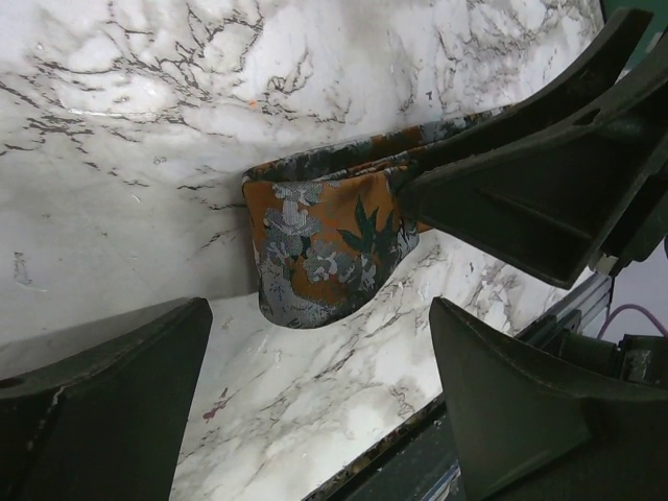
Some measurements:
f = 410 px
I'm checking: the surface at (527,428) further than 40 mm from the camera? yes
the depth at the surface at (355,262)? Report lengths in mm. Reply in plain English. About 151 mm from the camera.
Which object lies further away from the lens, the surface at (100,38) or the surface at (389,426)? Reply in plain English. That would be the surface at (389,426).
